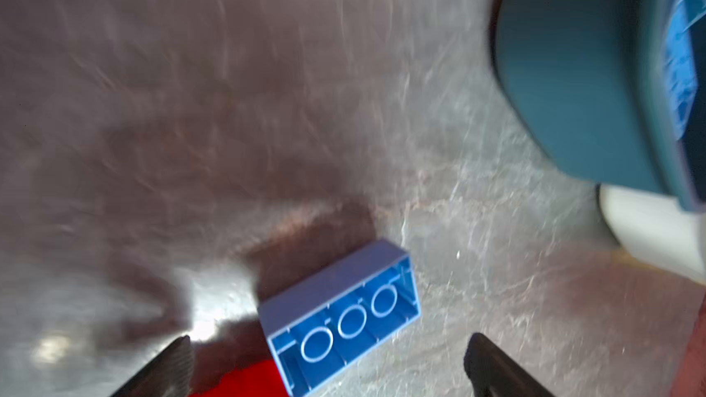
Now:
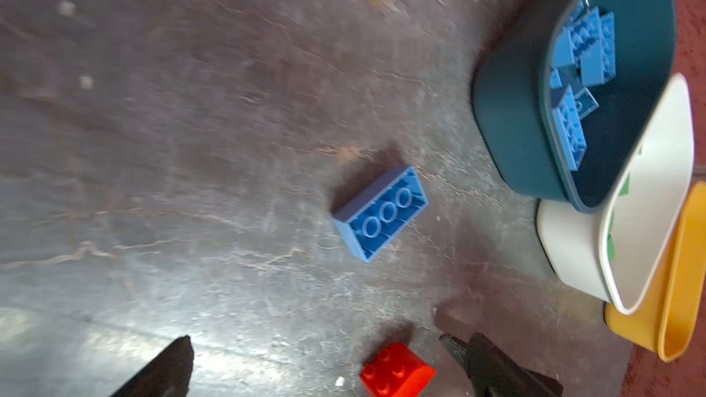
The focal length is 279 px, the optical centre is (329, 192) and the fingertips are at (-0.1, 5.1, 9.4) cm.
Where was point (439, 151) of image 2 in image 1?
[448, 162]
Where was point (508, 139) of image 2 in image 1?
[563, 118]
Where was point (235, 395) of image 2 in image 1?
out of view
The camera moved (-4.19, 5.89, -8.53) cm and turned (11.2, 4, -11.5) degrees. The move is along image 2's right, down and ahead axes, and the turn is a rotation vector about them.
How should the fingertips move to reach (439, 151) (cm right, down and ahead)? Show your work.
Same point in image 1: (448, 162)
Lens distortion: small
Without the rotation = (448, 162) rotated by (-11.2, -4, 11.5) degrees = (424, 238)
Disparity in y = 238 − 151 = 87 px
Pixels from centre = 238 − 192 = 46 px
Depth = (focal length × move down − pixels from centre × move ahead) / disparity = (279 × 5.89 − 46 × (-8.53)) / 87 = (1643.31 − (-392.38)) / 87 = 2035.69 / 87 = 23.4 cm
Right of the camera ≈ 9.2 cm
Down from the camera ≈ -3.2 cm
Offset = (right, down, depth) − fingertips = (9.2, -3.2, 23.4) − (-0.1, 5.1, 9.4) = (9.3, -8.3, 14.0) cm
If I closed now, would that point be between the fingertips? no
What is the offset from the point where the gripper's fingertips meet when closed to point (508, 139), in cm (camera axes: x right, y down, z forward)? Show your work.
Same point in image 1: (563, 118)
Lens distortion: small
Without the rotation = (563, 118) rotated by (-11.2, -4, 11.5) degrees = (532, 219)
Disparity in y = 219 − 139 = 80 px
Pixels from centre = 219 − 192 = 27 px
Depth = (focal length × move down − pixels from centre × move ahead) / disparity = (279 × 5.89 − 27 × (-8.53)) / 80 = (1643.31 − (-230.31)) / 80 = 1873.62 / 80 = 23.4 cm
Right of the camera ≈ 15.1 cm
Down from the camera ≈ -4.2 cm
Offset = (right, down, depth) − fingertips = (15.1, -4.2, 23.4) − (-0.1, 5.1, 9.4) = (15.2, -9.3, 14.0) cm
If I closed now, would that point be between the fingertips? no
